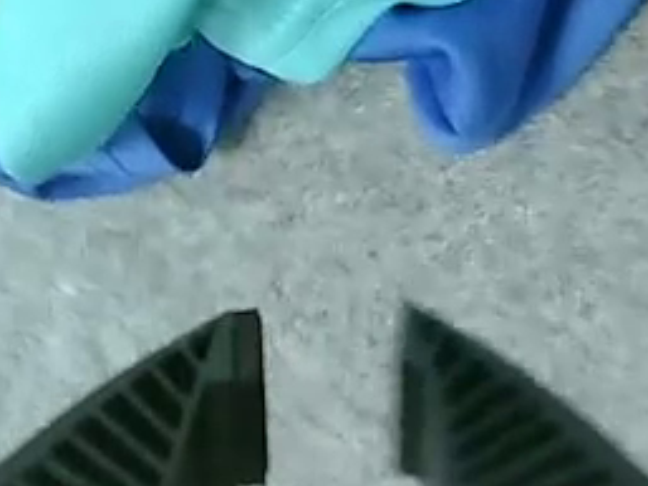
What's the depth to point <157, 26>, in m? Approximately 0.210 meters.
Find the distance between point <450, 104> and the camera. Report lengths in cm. Approximately 22.5 centimeters.
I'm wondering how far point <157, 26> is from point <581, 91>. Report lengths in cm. Approximately 9.6 centimeters.
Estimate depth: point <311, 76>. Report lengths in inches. Approximately 9.4 inches.
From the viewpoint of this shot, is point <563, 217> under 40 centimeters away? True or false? True.
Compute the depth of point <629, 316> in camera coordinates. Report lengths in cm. Approximately 24.3 centimeters.
